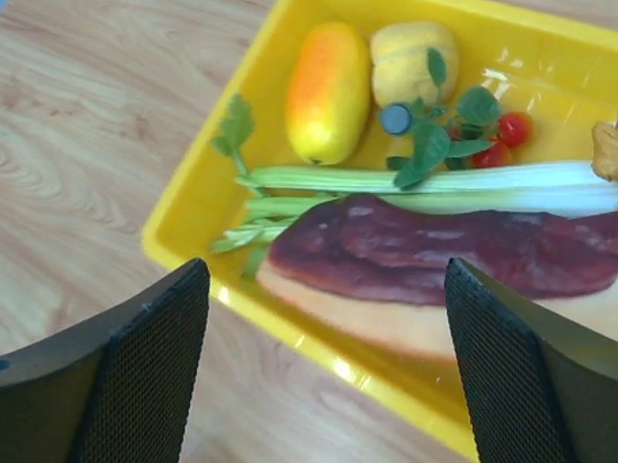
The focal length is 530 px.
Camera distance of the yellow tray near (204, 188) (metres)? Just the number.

0.38

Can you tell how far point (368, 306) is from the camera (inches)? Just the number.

11

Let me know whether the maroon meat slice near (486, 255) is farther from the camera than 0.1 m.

Yes.

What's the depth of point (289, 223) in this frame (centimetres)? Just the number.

37

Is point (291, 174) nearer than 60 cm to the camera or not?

Yes.

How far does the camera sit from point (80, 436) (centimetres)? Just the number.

8

